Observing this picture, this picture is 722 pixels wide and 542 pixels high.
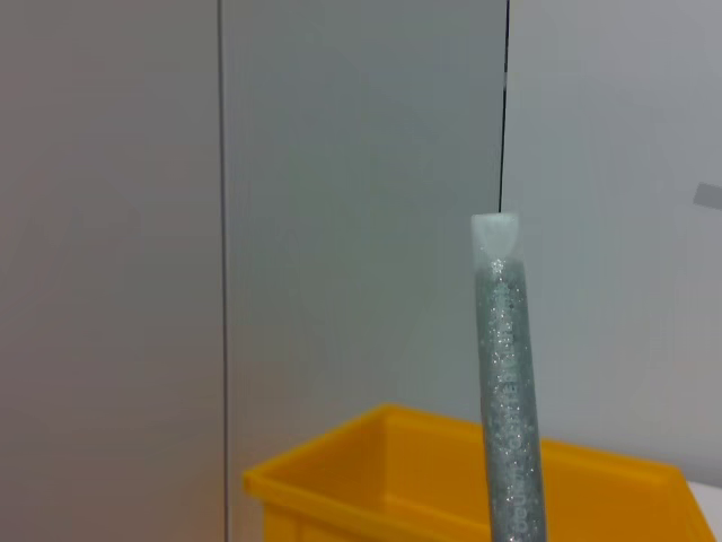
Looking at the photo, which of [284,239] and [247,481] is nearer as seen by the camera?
[247,481]

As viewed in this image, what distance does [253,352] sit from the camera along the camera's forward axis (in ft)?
1.403

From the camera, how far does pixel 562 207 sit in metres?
0.700

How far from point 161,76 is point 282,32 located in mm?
104

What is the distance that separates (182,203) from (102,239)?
53 mm

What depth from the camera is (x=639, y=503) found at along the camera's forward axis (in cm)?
37.1

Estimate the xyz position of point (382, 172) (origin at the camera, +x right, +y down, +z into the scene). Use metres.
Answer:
(0.023, -0.079, 0.536)

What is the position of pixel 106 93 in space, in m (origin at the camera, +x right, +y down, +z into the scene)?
(-0.117, -0.086, 0.328)

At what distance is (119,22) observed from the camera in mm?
331

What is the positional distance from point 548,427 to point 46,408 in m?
0.554

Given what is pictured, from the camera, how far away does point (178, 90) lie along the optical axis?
1.195ft

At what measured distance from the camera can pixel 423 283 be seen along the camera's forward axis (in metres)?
0.606

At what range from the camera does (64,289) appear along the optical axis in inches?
12.53

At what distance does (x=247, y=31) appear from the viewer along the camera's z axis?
1.324ft

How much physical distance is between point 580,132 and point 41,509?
1.884ft

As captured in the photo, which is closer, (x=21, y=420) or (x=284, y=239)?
(x=21, y=420)
